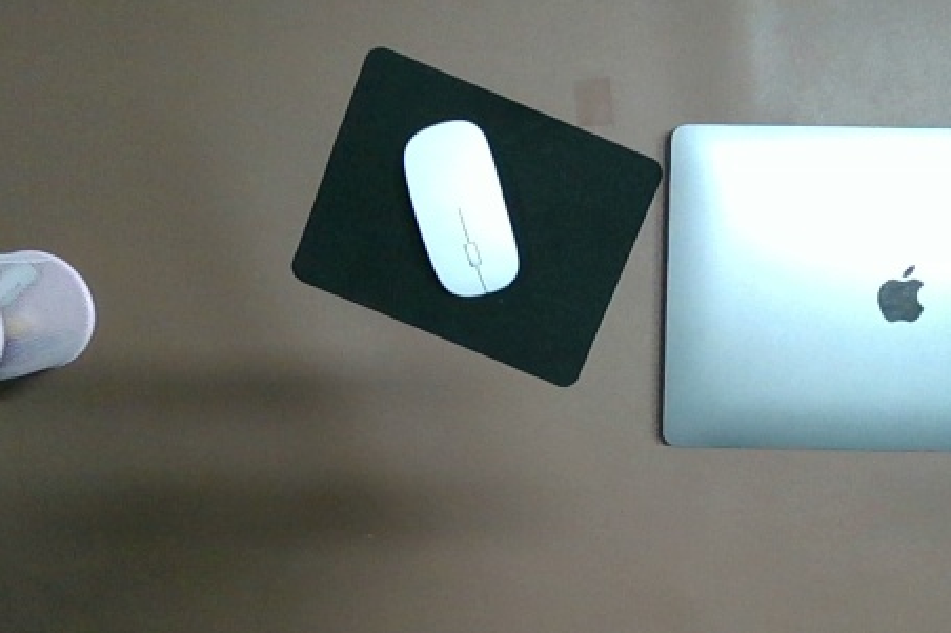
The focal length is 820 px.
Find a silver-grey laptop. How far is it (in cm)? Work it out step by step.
Position in the image: (886, 289)
Opposite edges: (902, 449), (907, 130)
Size in the image = sqrt((907 - 902)**2 + (449 - 130)**2) = 319 px
True size ~ 20.9 cm
Distance = focal length * true size / size in the image = 820 * 20.9 / 319 = 53.7 cm
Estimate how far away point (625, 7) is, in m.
0.514
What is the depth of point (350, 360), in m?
0.556
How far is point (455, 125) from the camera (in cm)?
51.4
